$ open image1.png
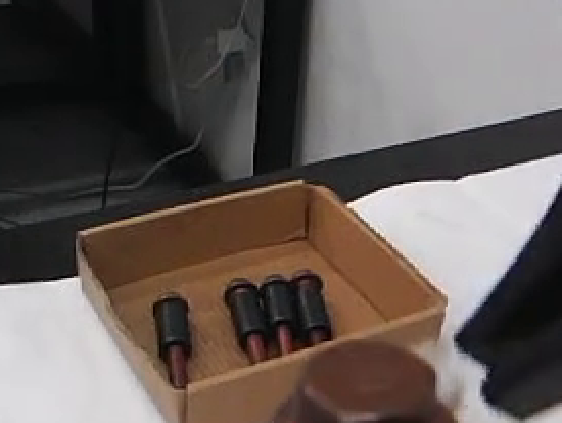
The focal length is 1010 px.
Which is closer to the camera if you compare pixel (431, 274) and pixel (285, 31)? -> pixel (431, 274)
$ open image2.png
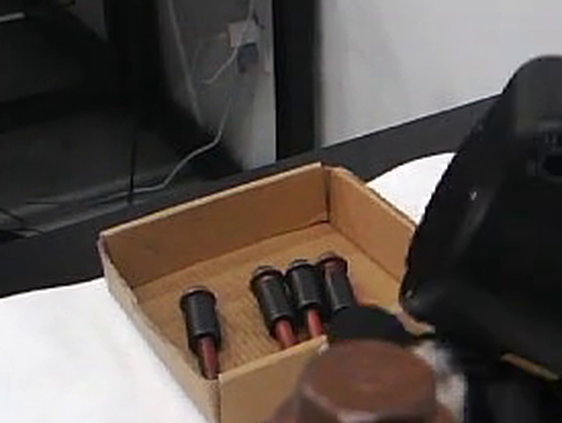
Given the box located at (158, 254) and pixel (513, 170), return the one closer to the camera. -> pixel (513, 170)
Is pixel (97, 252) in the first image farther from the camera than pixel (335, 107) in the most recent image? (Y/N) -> N
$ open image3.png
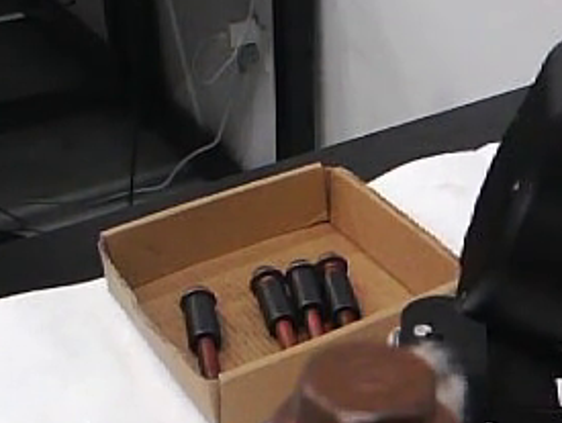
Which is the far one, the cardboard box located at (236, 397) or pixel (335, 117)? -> pixel (335, 117)
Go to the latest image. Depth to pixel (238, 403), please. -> 19.0 inches
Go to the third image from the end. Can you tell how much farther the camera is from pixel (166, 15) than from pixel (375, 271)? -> 53.6 inches
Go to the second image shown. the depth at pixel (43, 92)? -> 87.1 inches
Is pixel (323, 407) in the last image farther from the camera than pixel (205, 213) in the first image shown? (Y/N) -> N
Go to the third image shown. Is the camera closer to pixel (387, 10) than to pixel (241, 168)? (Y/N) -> Y
